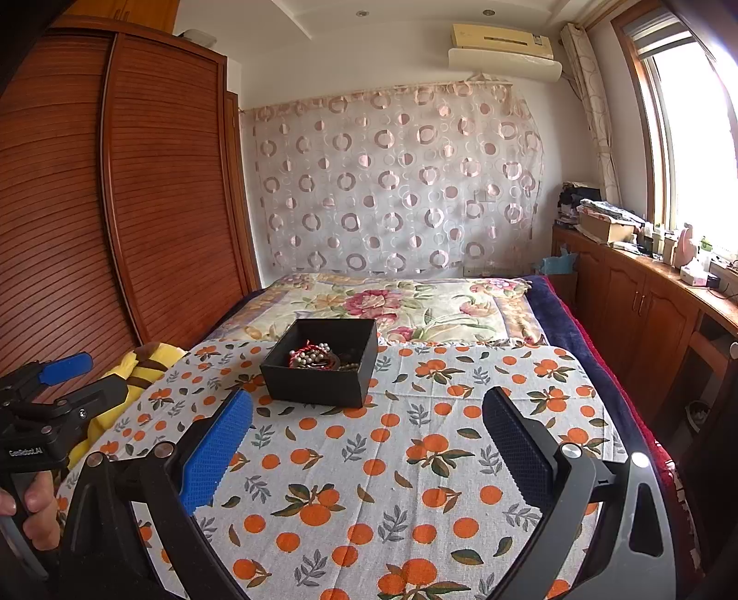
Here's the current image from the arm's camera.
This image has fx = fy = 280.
how much deeper in the frame is the spot at pixel column 416, row 84 than the spot at pixel column 390, row 394
Tell me briefly. Something like 124.4 centimeters.
what depth is the spot at pixel column 396, row 303 at
Tell me briefly. Roughly 124.6 centimeters from the viewpoint.
Looking at this photo, what's the depth of the spot at pixel column 203, row 391? Answer in a sentence. It's about 37.1 centimeters away.
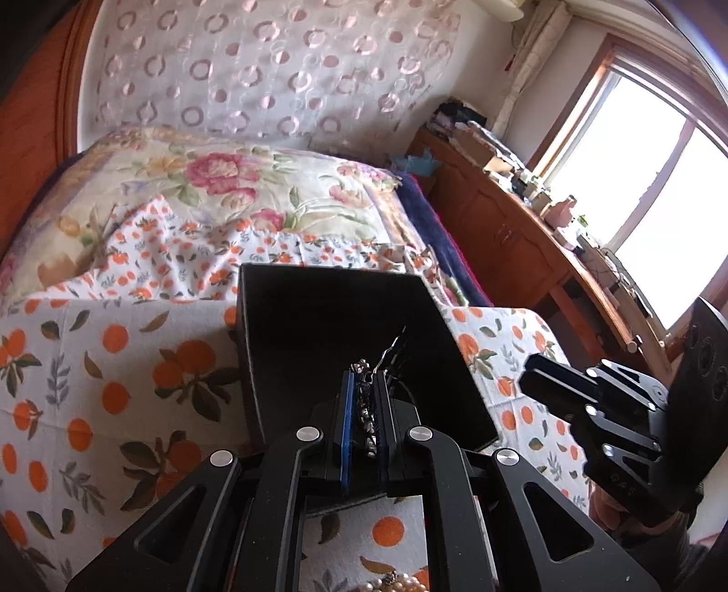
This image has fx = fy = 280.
how much deeper in the frame is the spot at pixel column 527, row 141 than the spot at pixel column 156, row 367
Tell me briefly. Something like 131.7 centimeters.
what depth is the spot at pixel column 265, row 293 at
Tell me briefly. Roughly 15.4 centimeters from the viewpoint.
Looking at this photo, what's the depth of the spot at pixel column 517, row 93? Answer in a sentence. It's about 130.9 centimeters away.
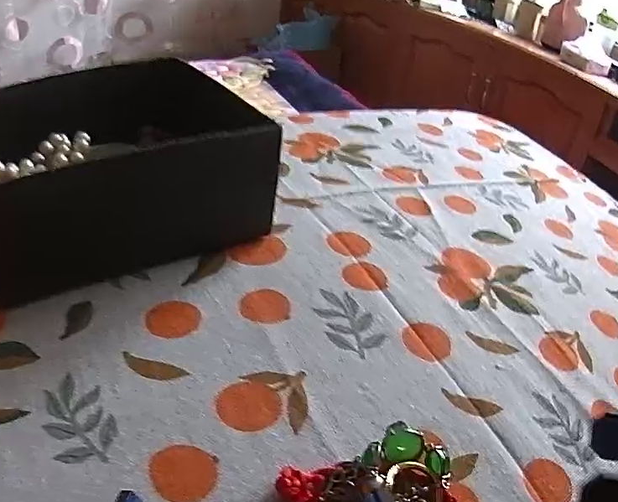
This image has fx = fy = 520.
how much deeper in the frame is the spot at pixel column 570, row 92 than the spot at pixel column 2, row 216
Tell me briefly. Something like 105.2 centimeters.
what depth is the spot at pixel column 506, row 275 at
Tell me briefly. Roughly 25.2 centimeters from the viewpoint.
Looking at this photo, what's the depth of the spot at pixel column 516, row 421? Answer in a sentence. It's about 17.5 centimeters away.
